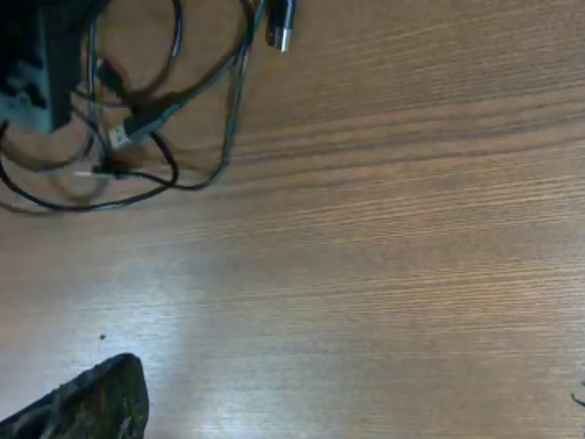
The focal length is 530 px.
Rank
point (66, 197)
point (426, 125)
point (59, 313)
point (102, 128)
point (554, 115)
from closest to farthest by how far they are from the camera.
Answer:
1. point (554, 115)
2. point (426, 125)
3. point (102, 128)
4. point (66, 197)
5. point (59, 313)

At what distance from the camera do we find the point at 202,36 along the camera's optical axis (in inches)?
12.14

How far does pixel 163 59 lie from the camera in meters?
0.32

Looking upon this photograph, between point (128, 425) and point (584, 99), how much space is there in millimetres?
240

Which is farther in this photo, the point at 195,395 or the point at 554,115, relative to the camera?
the point at 195,395

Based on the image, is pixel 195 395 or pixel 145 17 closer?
pixel 145 17

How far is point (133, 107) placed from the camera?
342 millimetres

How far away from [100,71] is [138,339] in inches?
7.43

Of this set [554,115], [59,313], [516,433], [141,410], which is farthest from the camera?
[59,313]

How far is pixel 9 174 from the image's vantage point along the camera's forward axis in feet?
1.31

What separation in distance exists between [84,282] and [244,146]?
17.1 cm

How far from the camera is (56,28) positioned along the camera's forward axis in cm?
22.0

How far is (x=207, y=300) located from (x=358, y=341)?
105 millimetres

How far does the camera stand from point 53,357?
17.57 inches

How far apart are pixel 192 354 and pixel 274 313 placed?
0.08 meters

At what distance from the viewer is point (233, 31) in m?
0.30

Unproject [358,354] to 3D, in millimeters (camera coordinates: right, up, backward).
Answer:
(42, -85, -339)

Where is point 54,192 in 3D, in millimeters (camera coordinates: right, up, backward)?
(-159, 19, -389)

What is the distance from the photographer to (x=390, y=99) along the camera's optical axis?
277 millimetres

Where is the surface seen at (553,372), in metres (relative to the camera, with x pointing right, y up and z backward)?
(0.150, -0.089, -0.291)

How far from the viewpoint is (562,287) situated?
0.27 m

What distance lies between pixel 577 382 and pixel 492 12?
0.691ft

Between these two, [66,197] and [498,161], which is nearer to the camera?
[498,161]
